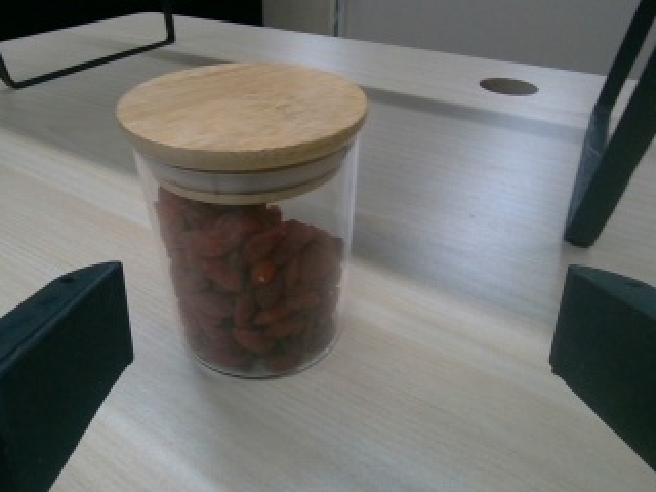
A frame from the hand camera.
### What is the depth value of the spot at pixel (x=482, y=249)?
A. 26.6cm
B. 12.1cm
A

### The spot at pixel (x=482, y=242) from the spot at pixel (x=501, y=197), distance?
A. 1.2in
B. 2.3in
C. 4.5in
B

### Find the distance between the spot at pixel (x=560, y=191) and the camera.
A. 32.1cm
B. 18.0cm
A

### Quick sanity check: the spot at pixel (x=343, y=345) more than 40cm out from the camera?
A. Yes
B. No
B

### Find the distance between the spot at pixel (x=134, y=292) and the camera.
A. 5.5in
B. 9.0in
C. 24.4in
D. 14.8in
B

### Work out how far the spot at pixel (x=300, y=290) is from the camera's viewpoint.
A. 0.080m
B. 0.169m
B

